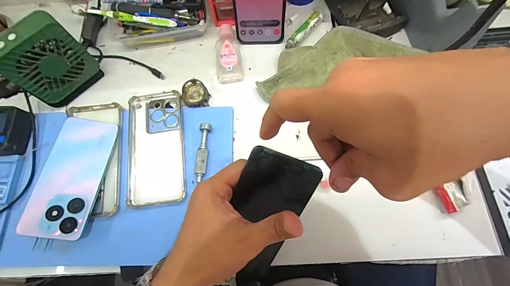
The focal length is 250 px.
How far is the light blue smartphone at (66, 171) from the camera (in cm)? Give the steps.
Opposite edges: (95, 120), (45, 238)
True size across the view: about 17.2 cm
Size in the image = sqrt((95 - 45)^2 + (238 - 120)^2) = 128 px
Depth = focal length * true size / size in the image = 250 * 17.2 / 128 = 33.6 cm
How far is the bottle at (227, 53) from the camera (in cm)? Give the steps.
Opposite edges: (224, 24), (231, 82)
True size across the view: about 9.7 cm
Size in the image = sqrt((231 - 224)^2 + (82 - 24)^2) = 58 px
Depth = focal length * true size / size in the image = 250 * 9.7 / 58 = 41.8 cm
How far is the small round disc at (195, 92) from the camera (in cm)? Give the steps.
Opposite edges: (181, 95), (210, 95)
True size across the view: about 4.5 cm
Size in the image = 210 - 181 = 29 px
Depth = focal length * true size / size in the image = 250 * 4.5 / 29 = 38.8 cm
